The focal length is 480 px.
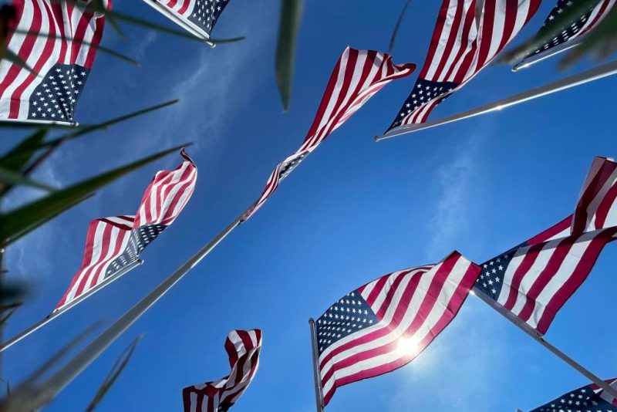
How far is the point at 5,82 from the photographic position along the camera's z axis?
7492 millimetres

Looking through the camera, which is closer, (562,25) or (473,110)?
(562,25)

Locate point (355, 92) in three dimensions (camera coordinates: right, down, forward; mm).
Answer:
(888, -2129, 8922)

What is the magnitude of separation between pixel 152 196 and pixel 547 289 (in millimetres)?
7610

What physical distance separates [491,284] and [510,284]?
34 centimetres

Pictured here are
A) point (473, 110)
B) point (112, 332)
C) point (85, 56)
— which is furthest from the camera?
point (85, 56)

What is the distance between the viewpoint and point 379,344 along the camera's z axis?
866cm

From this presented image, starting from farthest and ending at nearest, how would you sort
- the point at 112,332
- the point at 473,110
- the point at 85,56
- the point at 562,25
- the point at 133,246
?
the point at 133,246 → the point at 85,56 → the point at 473,110 → the point at 112,332 → the point at 562,25

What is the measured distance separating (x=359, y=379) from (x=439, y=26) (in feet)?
21.2

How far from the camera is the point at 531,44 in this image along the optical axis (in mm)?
771

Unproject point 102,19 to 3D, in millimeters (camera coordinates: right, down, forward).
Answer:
(-3776, -3409, 8727)

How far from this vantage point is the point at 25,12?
7695 mm

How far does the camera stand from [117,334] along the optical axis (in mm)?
4141

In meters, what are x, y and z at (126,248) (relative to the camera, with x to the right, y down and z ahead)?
(-3.78, 0.87, 9.89)

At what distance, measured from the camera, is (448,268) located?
26.8 ft

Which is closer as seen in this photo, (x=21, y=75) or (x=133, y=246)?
(x=21, y=75)

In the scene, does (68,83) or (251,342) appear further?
(251,342)

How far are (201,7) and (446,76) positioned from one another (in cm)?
492

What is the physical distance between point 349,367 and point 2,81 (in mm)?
7579

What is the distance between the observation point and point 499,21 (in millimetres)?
7859

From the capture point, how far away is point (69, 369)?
3234 millimetres

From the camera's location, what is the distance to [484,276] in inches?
328

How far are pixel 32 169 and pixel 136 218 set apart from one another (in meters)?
9.01
